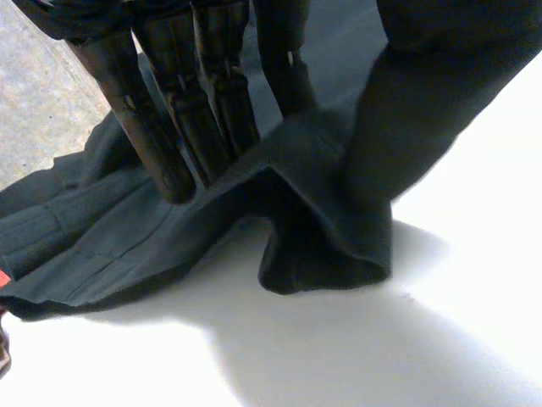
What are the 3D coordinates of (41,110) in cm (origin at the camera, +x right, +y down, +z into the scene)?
(-36.5, -15.2, 52.2)

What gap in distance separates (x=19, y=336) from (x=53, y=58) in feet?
1.623

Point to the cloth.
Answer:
(102, 246)

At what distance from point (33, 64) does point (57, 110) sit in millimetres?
72

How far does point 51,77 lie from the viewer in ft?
1.711

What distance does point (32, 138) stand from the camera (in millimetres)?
522

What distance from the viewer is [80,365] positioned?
0.480 feet

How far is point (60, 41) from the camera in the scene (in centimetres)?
51.9

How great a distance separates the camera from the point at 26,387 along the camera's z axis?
15.0cm

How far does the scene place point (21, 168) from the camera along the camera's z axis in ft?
1.708

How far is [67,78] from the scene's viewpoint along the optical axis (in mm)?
533

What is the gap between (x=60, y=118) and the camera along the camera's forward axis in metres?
0.539

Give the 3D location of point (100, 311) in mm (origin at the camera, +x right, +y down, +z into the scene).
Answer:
(-87, 53, 167)

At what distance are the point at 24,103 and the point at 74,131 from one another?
7.5cm

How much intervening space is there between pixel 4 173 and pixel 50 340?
1.540 ft
